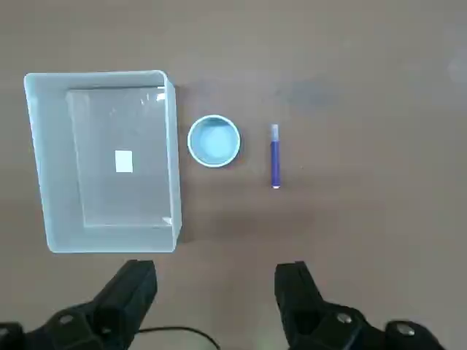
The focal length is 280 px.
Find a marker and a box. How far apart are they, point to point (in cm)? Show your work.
Marker: at (275, 161), depth ≈ 57.5 cm
Box: at (39, 161), depth ≈ 49.4 cm
Difference across the image ≈ 42.6 cm
Depth difference = 57.5 - 49.4 = 8.1 cm
Total distance = √(difference across the image² + depth difference²) = √(42.6² + 8.1²) = 43.4 cm
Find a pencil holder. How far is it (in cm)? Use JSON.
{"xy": [214, 141], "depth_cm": 58.0}
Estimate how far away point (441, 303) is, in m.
0.637
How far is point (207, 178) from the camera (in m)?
0.594
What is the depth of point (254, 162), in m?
0.587
